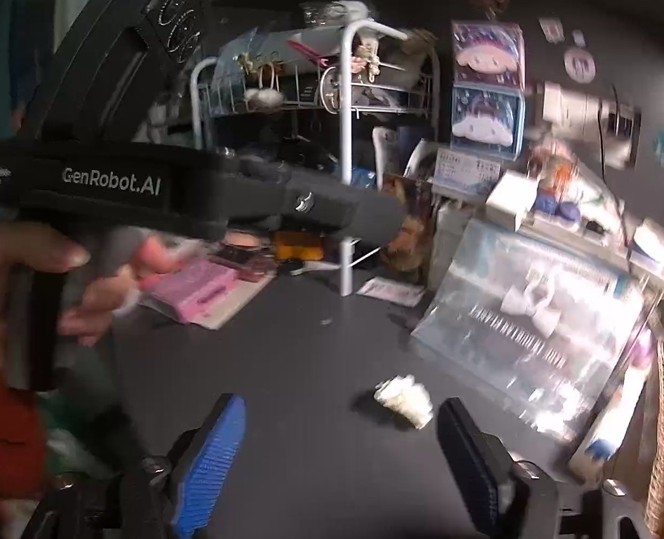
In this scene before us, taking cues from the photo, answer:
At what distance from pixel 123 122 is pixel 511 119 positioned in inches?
15.56

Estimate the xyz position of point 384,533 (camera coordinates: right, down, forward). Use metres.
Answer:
(0.038, 0.189, 0.184)

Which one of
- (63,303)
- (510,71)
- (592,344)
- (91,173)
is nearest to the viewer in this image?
(91,173)

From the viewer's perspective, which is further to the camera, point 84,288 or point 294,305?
point 294,305

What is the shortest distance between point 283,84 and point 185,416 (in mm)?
422

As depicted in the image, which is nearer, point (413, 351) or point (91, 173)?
point (91, 173)

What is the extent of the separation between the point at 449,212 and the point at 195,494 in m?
0.414

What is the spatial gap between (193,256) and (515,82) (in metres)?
0.517

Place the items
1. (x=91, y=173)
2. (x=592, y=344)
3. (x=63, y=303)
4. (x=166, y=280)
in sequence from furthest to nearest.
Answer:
1. (x=166, y=280)
2. (x=592, y=344)
3. (x=63, y=303)
4. (x=91, y=173)

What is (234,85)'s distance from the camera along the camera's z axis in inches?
18.33

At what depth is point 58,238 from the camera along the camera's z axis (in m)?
0.090

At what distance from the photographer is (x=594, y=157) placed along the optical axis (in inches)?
14.74

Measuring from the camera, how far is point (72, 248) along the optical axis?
0.325ft

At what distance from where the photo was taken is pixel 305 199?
0.100 m

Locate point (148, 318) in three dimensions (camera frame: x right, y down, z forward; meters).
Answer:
(-0.265, 0.062, 0.425)

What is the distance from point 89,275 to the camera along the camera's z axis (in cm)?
11.8

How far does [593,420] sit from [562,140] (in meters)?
0.412

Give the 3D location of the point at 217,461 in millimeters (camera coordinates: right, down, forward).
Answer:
(-33, 54, 80)

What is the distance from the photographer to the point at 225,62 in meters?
0.482

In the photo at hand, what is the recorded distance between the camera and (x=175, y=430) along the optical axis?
26.4 cm

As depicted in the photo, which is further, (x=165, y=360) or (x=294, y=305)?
(x=294, y=305)

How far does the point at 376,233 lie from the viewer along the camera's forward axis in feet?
0.398

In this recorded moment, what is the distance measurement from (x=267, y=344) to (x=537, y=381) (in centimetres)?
30.5
